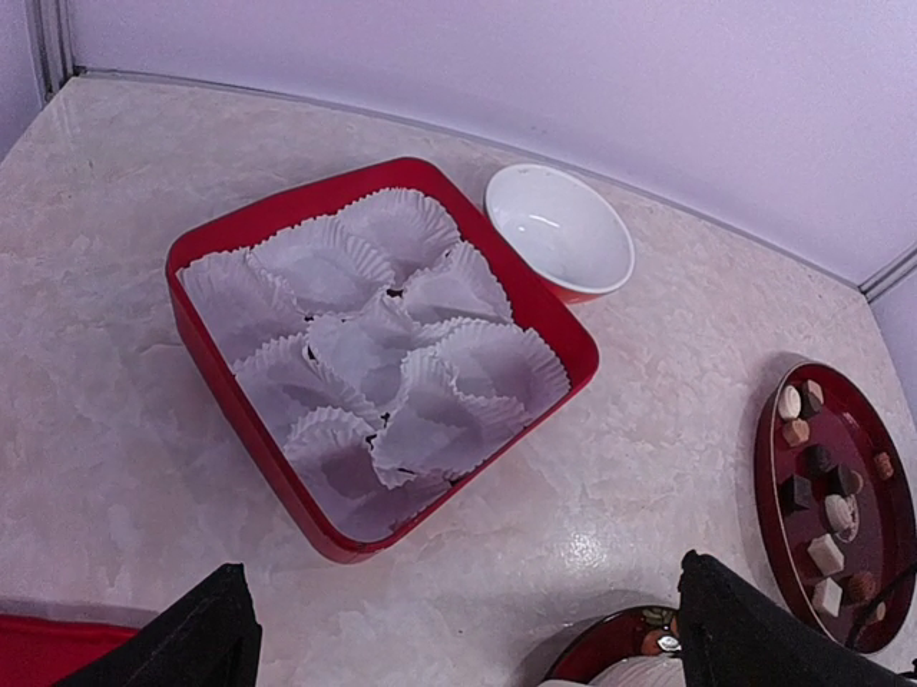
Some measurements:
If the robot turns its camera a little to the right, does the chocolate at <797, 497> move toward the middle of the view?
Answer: yes
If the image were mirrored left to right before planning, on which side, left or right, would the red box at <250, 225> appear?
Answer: right
